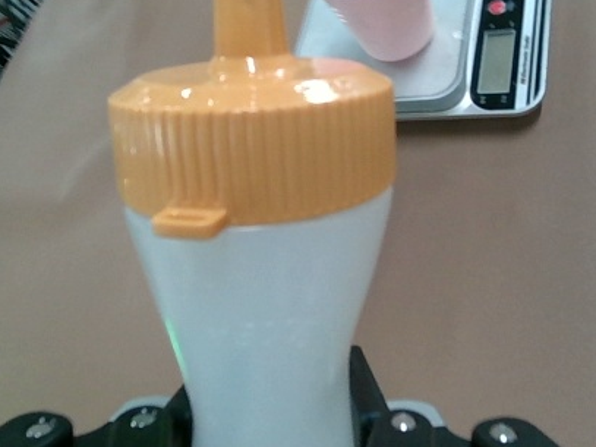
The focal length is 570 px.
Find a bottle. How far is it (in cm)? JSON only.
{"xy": [255, 151], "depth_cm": 7.9}
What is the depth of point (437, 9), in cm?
43.1
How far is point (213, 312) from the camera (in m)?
0.090
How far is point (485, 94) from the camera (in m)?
0.397
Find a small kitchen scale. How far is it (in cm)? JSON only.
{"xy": [479, 68], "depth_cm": 40.9}
